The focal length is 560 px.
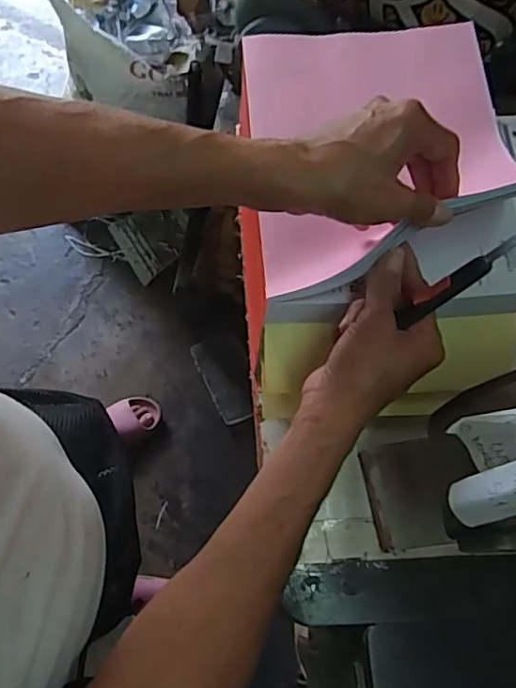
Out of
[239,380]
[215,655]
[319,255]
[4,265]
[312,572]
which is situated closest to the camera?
[215,655]

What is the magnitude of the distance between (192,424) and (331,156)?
1.207 meters

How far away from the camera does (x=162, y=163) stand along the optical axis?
0.341 metres

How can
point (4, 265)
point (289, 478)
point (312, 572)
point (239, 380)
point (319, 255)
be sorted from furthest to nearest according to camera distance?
point (4, 265) > point (239, 380) > point (312, 572) > point (319, 255) > point (289, 478)

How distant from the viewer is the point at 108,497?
0.489 m

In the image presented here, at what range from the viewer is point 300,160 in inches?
13.81

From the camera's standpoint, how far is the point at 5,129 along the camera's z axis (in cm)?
31.1

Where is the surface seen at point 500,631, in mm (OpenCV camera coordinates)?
(222, 266, 513)

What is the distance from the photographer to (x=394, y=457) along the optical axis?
0.539 m

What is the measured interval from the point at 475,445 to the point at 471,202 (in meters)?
0.169

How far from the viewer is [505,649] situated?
1.657 feet

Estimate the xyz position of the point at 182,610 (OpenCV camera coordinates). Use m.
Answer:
(-0.046, 0.165, 0.328)

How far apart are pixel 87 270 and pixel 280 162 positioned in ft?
4.728

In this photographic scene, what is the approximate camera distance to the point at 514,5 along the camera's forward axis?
0.989 metres

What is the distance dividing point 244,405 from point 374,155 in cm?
116.6

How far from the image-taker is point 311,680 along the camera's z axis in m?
0.543

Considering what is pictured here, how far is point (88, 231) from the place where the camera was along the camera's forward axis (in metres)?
1.715

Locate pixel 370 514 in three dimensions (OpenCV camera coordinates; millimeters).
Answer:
(109, 167, 541)

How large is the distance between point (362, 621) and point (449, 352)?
25.7 centimetres

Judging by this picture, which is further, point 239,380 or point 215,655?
point 239,380

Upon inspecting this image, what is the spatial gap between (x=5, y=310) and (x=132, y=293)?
0.380 m

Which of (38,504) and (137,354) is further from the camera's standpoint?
(137,354)

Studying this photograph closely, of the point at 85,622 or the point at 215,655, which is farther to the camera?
the point at 85,622
